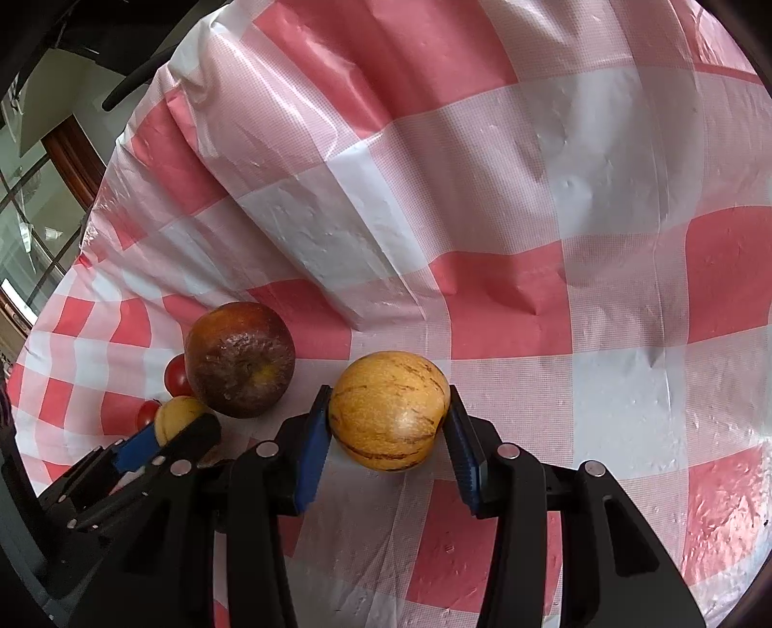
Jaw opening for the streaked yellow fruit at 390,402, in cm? Approximately 3.8 cm
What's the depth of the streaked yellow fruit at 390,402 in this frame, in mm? Approximately 89 mm
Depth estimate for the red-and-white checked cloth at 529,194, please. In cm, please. Approximately 7.7 cm
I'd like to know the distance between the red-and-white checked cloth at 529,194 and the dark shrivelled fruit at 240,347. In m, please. Approximately 0.138 m
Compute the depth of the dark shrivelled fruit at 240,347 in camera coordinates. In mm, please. Approximately 133 mm
